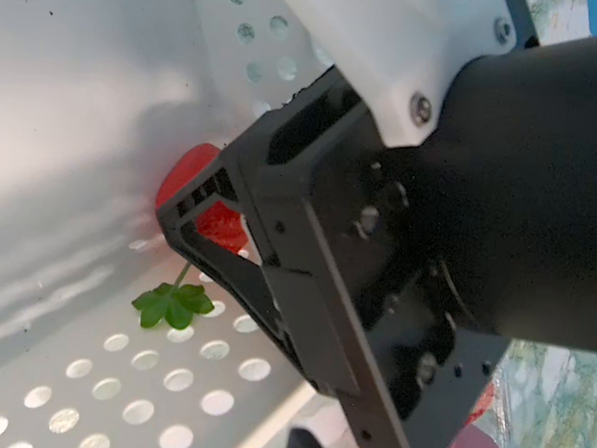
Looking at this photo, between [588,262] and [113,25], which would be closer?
[588,262]

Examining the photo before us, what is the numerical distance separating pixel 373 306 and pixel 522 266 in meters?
0.027

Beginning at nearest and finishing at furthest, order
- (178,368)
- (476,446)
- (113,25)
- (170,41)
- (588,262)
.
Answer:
(588,262) → (178,368) → (113,25) → (170,41) → (476,446)

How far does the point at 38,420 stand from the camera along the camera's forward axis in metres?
0.162

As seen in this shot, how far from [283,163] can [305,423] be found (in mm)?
205

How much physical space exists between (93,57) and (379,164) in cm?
11.6

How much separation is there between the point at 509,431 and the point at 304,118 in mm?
409

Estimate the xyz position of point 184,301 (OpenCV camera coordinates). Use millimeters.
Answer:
(-38, 24, 199)

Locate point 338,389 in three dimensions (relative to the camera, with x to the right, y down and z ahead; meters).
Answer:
(0.006, 0.032, 0.139)

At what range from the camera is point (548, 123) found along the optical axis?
119mm

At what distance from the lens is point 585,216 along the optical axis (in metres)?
0.116

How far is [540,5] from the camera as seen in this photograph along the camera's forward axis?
506 mm

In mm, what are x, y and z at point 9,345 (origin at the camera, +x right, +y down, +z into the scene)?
(-94, 39, 181)

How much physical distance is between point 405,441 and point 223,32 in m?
0.151

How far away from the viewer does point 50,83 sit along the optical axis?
0.182 metres

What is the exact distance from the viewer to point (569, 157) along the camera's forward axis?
11.6 centimetres

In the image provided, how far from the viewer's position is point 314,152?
0.400 feet

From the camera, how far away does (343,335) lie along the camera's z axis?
0.129 meters

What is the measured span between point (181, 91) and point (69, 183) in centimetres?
6.2

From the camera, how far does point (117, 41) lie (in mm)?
202

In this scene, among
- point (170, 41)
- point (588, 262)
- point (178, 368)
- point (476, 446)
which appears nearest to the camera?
point (588, 262)

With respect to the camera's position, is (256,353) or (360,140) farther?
(256,353)
